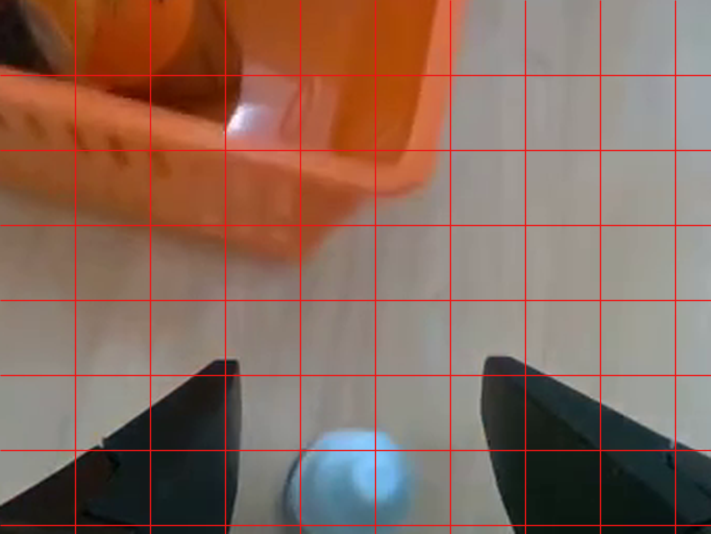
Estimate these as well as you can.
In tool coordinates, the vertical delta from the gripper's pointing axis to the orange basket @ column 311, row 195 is 3.0 centimetres up.
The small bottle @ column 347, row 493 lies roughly 2.1 centimetres from the fingertips.
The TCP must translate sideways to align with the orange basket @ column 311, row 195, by 0.8 centimetres to the left.
